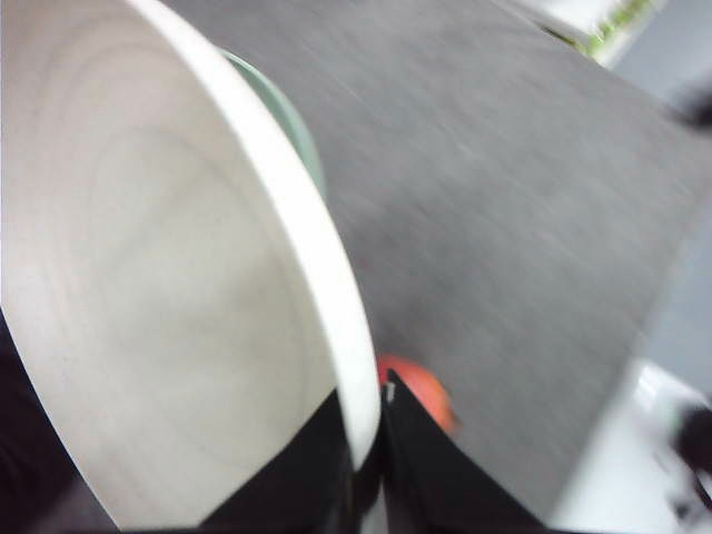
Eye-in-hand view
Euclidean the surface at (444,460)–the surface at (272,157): 5.9 centimeters
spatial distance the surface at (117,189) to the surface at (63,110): 2.8 centimeters
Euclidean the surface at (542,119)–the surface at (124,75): 56.8 centimeters
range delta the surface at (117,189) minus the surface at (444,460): 7.7 centimeters
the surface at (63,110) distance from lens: 15.8 centimeters
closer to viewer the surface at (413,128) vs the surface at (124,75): The surface at (124,75)
